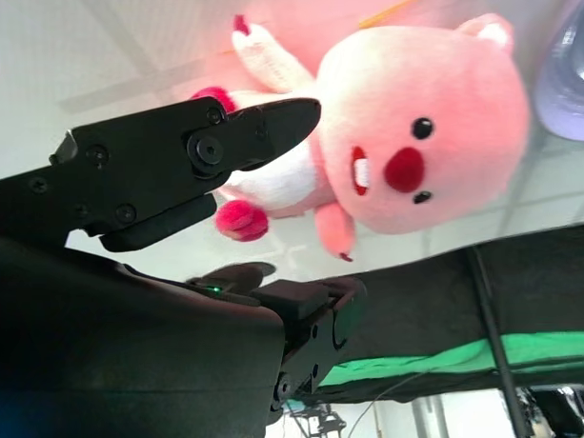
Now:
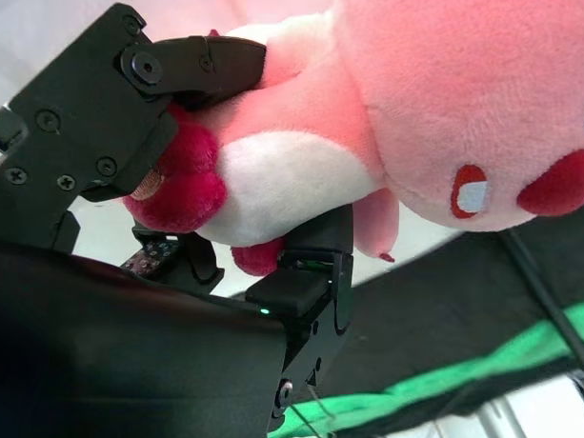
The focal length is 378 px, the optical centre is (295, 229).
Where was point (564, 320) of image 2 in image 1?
[499, 343]
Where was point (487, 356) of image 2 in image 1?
[431, 357]
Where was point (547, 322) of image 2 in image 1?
[485, 341]
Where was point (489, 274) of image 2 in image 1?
[451, 291]
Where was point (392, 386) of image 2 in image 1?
[348, 362]
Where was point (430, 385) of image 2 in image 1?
[378, 369]
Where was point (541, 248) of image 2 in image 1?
[499, 280]
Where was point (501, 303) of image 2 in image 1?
[454, 317]
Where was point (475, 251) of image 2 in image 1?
[446, 270]
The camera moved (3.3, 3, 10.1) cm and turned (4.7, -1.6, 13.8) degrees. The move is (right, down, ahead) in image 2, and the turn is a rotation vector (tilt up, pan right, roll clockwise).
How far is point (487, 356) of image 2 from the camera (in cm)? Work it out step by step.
Match in image 1: (431, 357)
Lens distortion: small
Without the rotation = (431, 357) rotated by (-4.7, 1.6, -13.8) degrees = (479, 355)
Disparity in x = 479 - 487 = -8 px, too small to triangulate
Estimated depth ~ 65.9 cm
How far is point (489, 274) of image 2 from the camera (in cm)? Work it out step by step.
Match in image 1: (451, 291)
Lens distortion: small
Without the rotation = (451, 291) rotated by (-4.7, 1.6, -13.8) degrees = (480, 282)
Disparity in x = 480 - 489 = -9 px, too small to triangulate
Estimated depth ~ 70.9 cm
